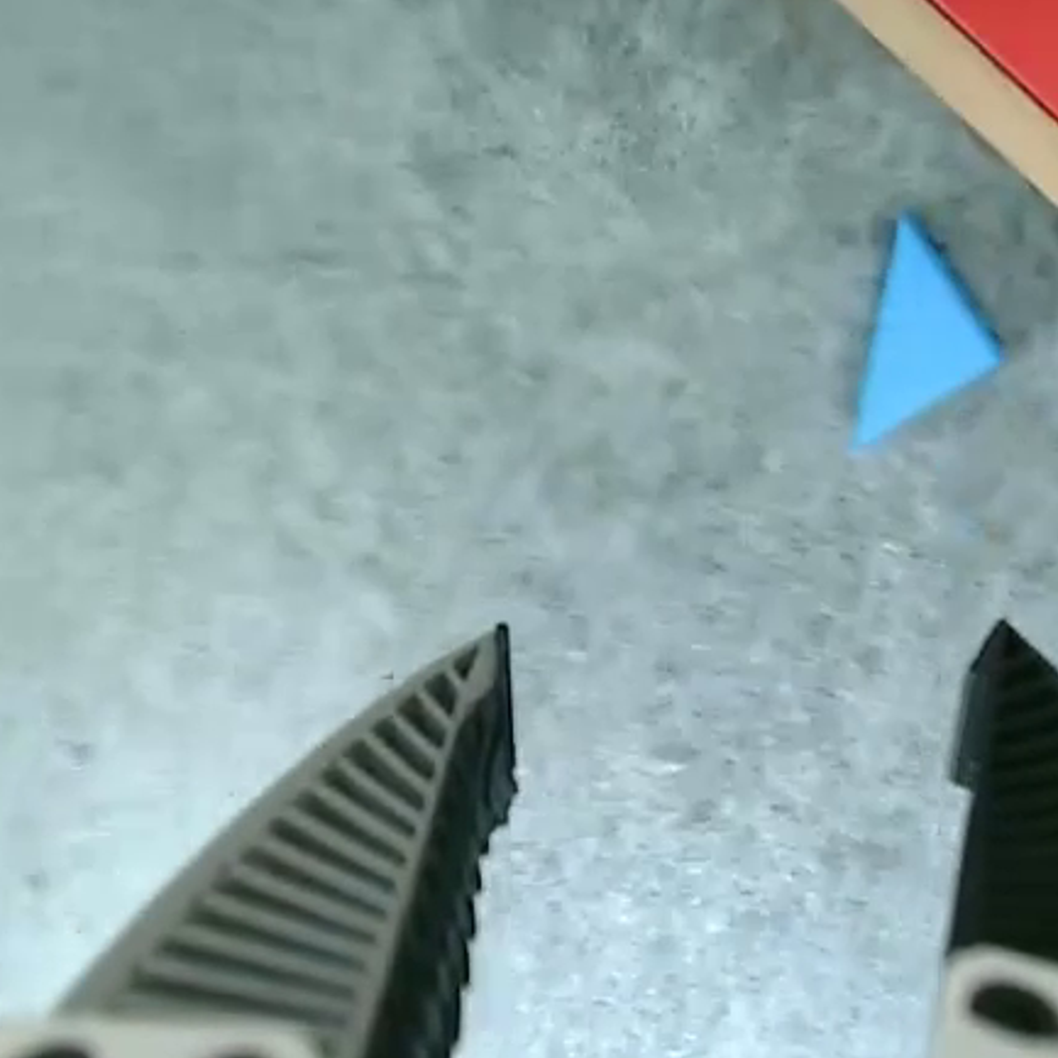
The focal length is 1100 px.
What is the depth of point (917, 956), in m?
0.272
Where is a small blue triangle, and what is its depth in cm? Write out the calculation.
Location: (934, 345)
Edge pixels: (876, 329), (1000, 356)
Span in pixels = √((1000 − 876)² + (356 − 329)²) = 127 px
True span ≈ 2.4 cm
Depth = focal length × true span / span in pixels = 1100 × 2.4 / 127 = 20.8 cm
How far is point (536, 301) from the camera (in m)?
0.245
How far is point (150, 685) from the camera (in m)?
0.328
